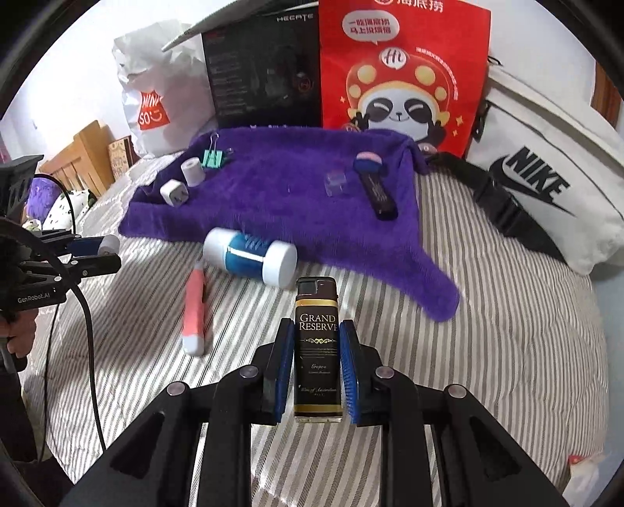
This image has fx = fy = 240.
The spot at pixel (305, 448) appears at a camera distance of 12 centimeters.
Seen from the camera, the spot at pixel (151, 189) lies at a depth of 25 centimeters.
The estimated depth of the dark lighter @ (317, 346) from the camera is 11 centimeters.
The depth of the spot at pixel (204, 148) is 33 centimeters.
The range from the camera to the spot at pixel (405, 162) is 25 centimeters.
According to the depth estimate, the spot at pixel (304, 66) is 27 centimeters from the camera.
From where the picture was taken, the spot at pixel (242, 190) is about 27 centimeters away.
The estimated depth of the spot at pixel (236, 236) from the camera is 18 centimeters.
